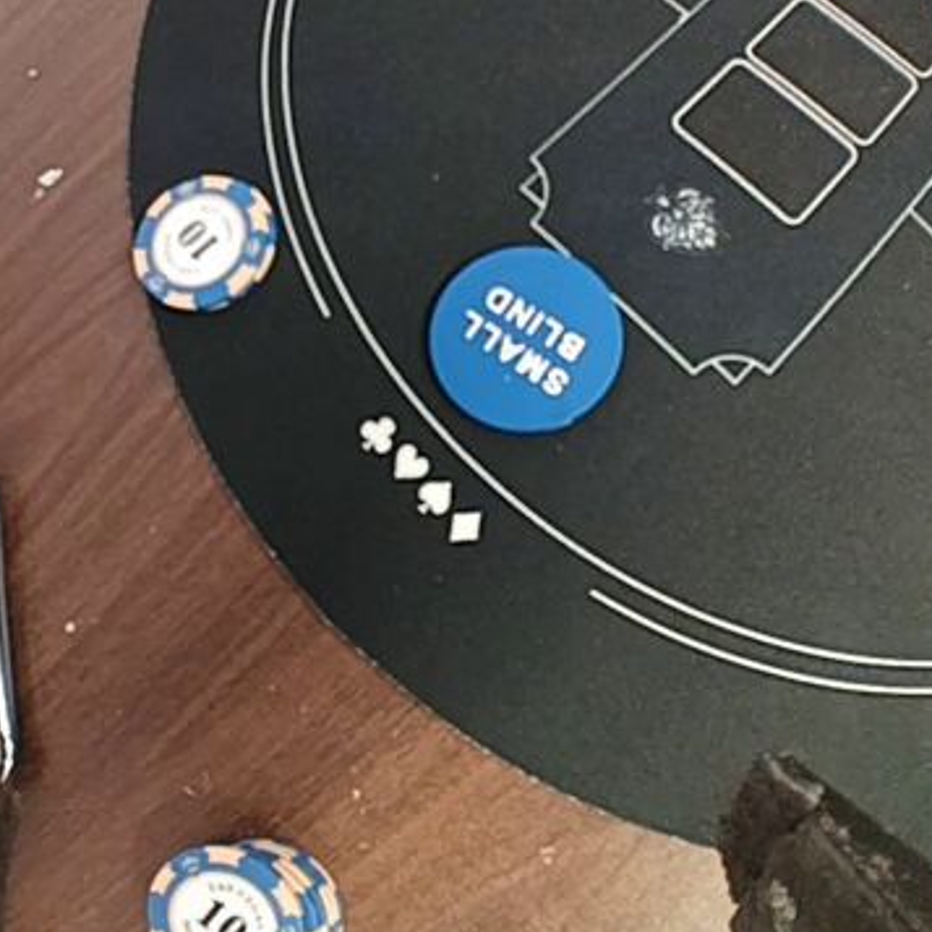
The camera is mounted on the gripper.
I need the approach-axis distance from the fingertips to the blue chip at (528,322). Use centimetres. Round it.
14 centimetres.
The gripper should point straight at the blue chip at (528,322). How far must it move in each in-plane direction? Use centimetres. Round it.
Right 4 centimetres, then up 1 centimetre.
